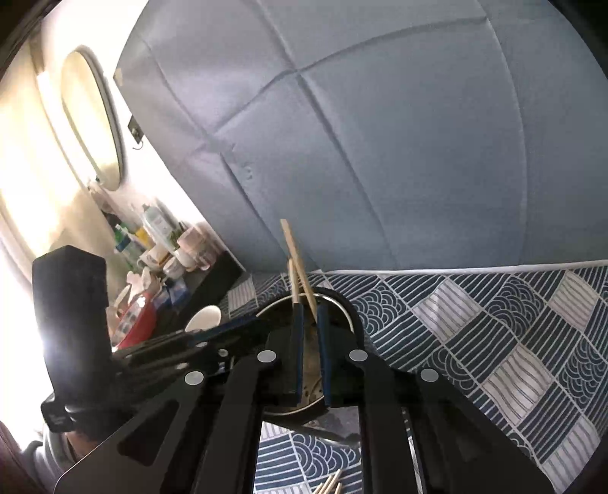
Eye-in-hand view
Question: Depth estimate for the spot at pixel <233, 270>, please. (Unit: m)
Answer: Estimated at 0.587 metres.

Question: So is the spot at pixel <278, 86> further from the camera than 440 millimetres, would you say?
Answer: nope

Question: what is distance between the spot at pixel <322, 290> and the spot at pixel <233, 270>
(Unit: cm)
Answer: About 45.3 centimetres, straight-line.

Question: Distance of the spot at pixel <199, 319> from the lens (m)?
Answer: Estimated at 0.410 metres.

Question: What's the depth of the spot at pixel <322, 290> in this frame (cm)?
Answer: It's roughly 17.8 centimetres from the lens.

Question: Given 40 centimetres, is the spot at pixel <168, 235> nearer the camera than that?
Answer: nope

